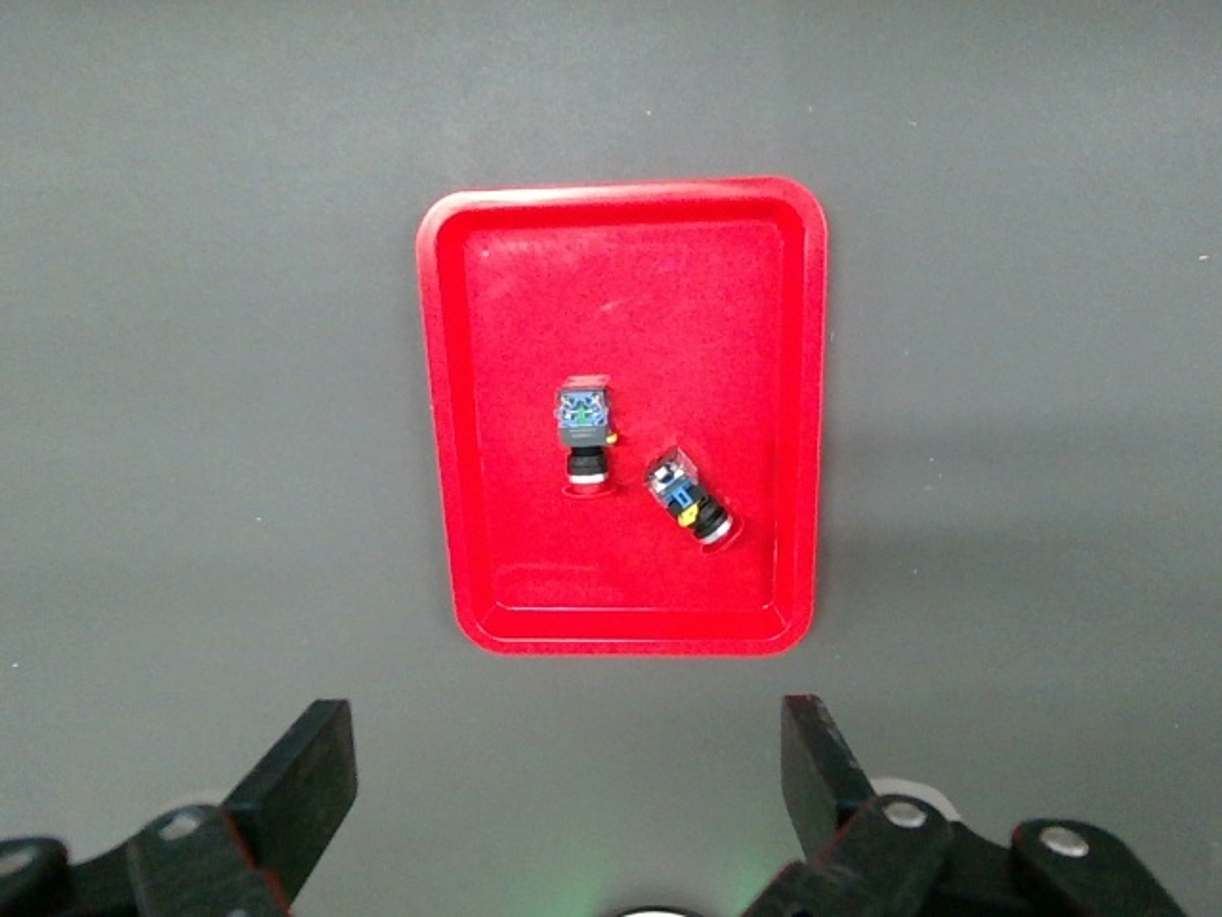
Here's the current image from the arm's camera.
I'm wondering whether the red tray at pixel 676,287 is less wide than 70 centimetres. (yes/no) yes
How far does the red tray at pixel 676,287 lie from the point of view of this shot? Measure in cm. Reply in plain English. The estimated depth of the red tray at pixel 676,287 from the camera is 50.6 centimetres.
